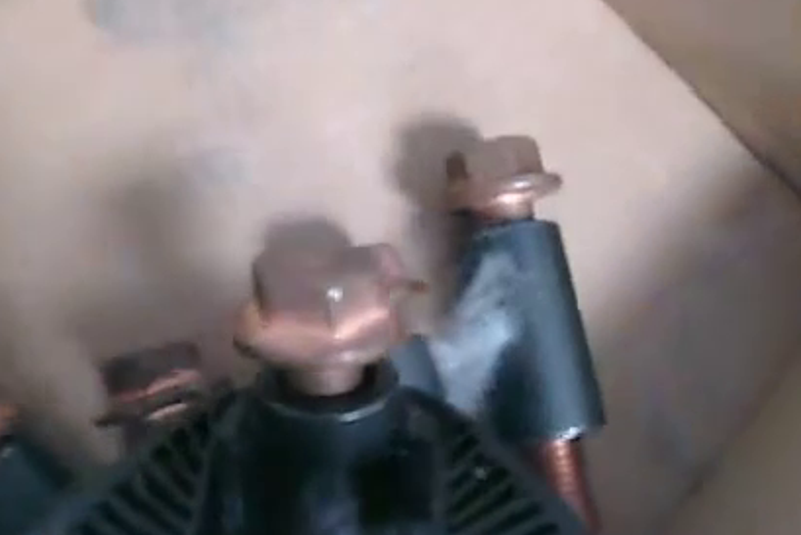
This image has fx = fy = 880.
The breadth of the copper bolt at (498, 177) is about 2.0 cm.
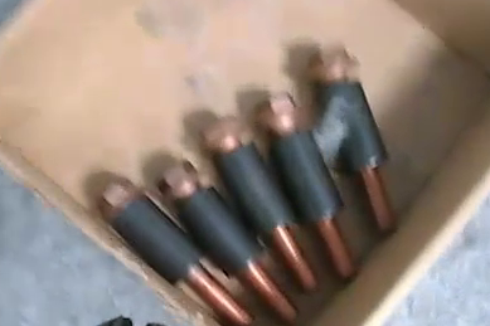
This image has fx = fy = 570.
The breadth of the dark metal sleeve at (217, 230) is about 1.8 cm.
